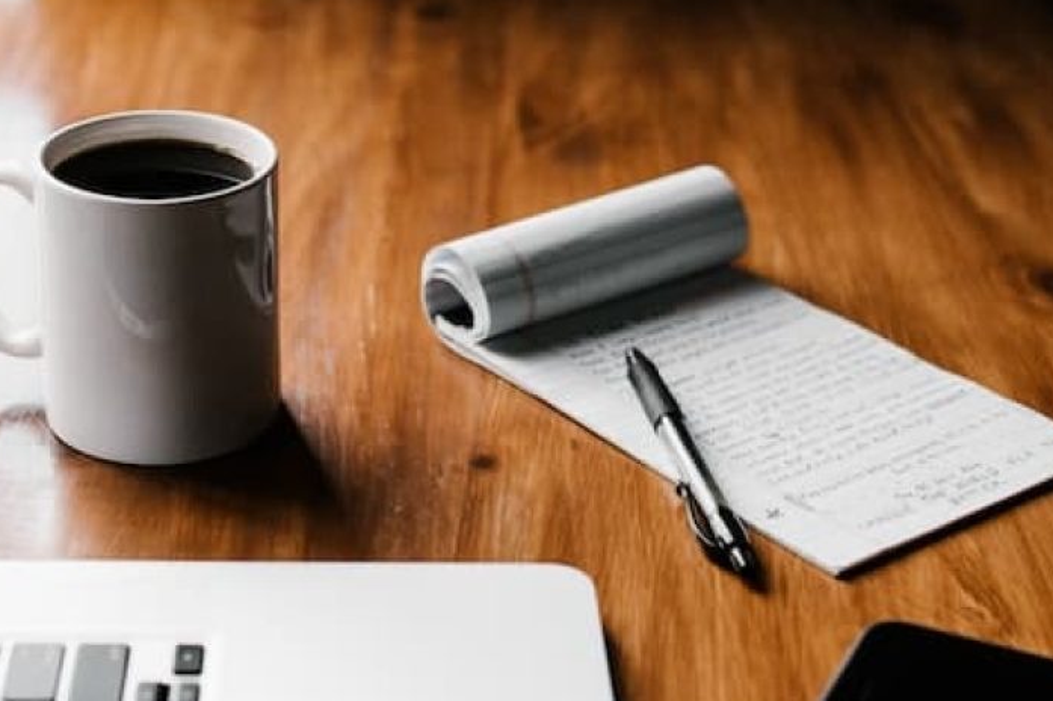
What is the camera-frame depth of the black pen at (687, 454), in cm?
80.6
